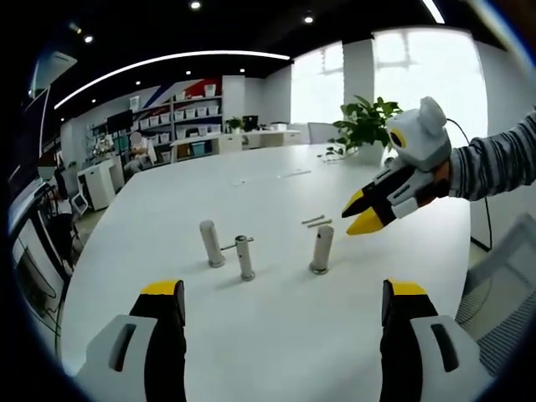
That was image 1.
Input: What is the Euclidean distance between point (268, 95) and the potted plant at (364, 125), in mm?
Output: 5145 mm.
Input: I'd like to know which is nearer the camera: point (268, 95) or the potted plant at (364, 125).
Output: The potted plant at (364, 125).
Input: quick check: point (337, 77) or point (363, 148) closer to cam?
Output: Point (363, 148).
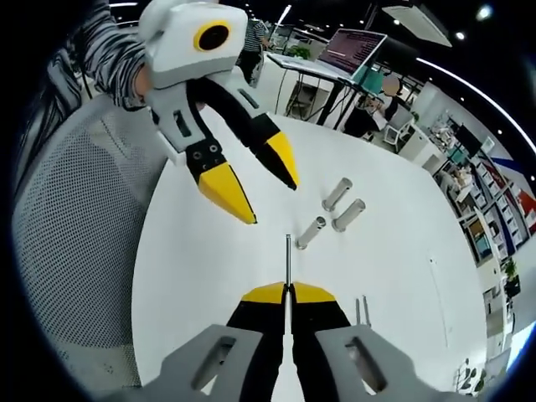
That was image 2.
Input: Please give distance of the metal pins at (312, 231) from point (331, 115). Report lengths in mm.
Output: 2123 mm.
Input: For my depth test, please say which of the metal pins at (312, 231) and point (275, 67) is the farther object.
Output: Point (275, 67).
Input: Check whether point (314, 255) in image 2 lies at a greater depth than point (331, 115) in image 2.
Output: No.
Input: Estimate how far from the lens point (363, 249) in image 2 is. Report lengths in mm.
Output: 271 mm.
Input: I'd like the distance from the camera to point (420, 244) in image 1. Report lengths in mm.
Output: 249 mm.
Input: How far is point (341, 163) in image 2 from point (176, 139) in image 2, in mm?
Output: 395 mm.
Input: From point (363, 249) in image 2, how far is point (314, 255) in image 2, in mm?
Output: 100 mm.
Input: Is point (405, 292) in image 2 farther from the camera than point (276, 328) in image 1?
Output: Yes.
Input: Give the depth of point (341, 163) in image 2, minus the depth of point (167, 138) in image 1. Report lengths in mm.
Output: -3546 mm.
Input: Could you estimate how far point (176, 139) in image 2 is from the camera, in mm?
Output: 97 mm.
